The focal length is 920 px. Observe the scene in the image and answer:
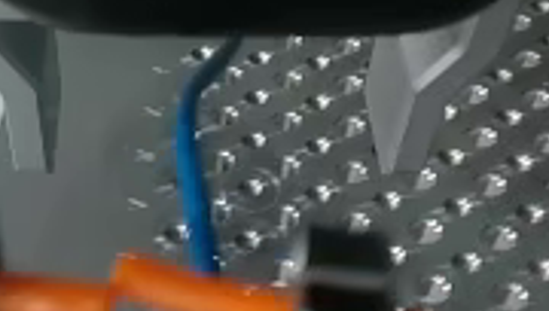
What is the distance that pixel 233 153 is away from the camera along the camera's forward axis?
0.289 metres

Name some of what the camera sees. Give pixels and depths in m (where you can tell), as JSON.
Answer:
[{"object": "orange bar", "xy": [166, 294], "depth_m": 0.062}, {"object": "cable", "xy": [190, 169]}]

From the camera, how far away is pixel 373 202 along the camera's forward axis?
28.1 cm

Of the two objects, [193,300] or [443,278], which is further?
[443,278]

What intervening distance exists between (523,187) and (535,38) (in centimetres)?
7.3

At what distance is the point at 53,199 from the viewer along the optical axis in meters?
0.271

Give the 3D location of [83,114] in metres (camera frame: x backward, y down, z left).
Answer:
(-0.296, -0.013, 0.062)

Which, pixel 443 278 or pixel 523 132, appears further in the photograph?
pixel 523 132

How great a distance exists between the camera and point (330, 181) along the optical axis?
11.20 inches

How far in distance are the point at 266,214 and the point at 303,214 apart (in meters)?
0.011

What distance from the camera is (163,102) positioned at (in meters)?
0.303

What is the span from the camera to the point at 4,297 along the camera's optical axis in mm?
58

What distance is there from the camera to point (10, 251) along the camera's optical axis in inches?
10.11

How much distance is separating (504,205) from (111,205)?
0.378ft

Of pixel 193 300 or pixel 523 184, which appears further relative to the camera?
pixel 523 184

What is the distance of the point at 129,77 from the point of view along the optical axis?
309mm

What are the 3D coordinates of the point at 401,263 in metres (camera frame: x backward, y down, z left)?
(-0.265, 0.030, -0.034)

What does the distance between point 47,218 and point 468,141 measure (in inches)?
5.23
